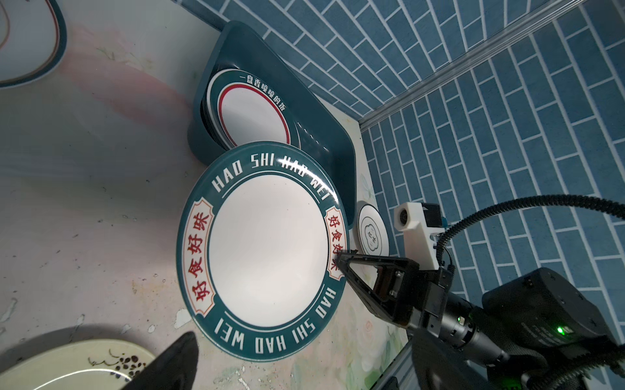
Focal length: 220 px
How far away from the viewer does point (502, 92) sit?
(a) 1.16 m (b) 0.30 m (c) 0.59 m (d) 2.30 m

c

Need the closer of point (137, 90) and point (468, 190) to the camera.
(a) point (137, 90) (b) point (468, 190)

a

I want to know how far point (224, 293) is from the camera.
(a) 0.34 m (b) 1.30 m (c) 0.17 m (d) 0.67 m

c

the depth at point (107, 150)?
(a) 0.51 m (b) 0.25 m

b

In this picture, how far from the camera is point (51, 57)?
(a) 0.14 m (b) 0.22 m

b

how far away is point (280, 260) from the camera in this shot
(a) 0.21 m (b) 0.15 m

a

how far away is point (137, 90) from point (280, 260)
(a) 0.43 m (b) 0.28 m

b

